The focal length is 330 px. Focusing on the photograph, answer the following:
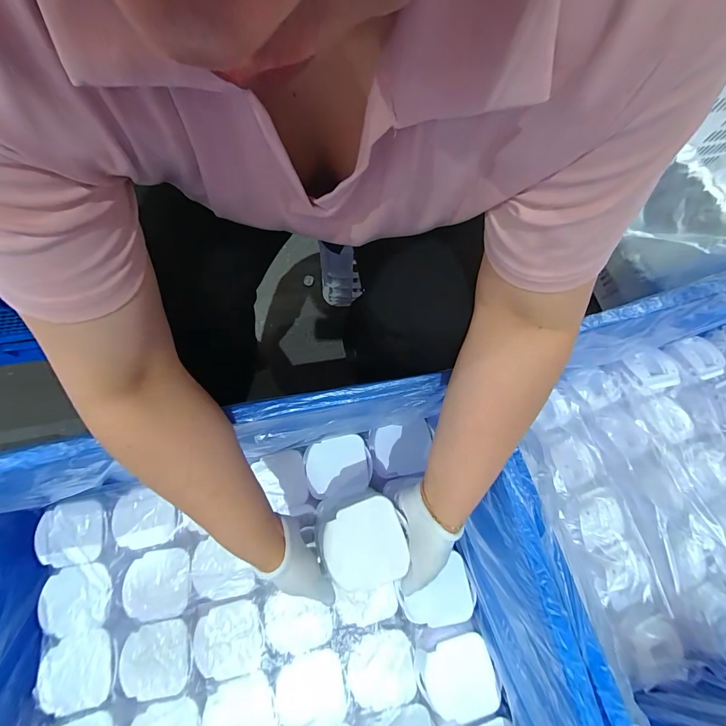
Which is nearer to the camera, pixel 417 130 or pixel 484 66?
pixel 484 66

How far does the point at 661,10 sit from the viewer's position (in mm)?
119

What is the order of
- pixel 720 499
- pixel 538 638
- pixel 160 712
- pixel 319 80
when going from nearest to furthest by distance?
pixel 319 80 < pixel 538 638 < pixel 160 712 < pixel 720 499

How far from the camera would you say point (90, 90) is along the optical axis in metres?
0.144

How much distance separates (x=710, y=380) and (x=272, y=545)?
0.801 meters

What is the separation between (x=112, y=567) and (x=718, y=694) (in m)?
0.851

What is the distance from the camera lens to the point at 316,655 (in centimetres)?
47.3

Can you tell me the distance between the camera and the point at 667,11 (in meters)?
0.118

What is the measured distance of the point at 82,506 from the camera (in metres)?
0.507

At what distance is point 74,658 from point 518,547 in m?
0.602

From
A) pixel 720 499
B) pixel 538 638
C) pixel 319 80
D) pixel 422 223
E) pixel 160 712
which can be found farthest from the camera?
pixel 720 499

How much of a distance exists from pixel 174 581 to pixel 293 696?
0.227 m

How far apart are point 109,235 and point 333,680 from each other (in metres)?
0.593

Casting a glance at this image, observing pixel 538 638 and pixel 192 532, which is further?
pixel 192 532

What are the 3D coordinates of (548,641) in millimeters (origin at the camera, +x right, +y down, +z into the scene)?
(171, 257, 309)

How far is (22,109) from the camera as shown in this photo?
135 mm

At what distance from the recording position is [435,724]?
0.449 meters

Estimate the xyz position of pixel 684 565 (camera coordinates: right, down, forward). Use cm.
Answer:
(51.1, 32.2, 53.3)

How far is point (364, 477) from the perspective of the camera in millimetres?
519

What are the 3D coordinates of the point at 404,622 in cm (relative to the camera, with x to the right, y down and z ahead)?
(6.1, 38.1, 49.1)

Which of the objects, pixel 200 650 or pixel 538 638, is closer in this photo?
pixel 538 638

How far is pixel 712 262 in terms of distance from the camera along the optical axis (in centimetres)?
56.0

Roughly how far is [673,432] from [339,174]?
2.325ft
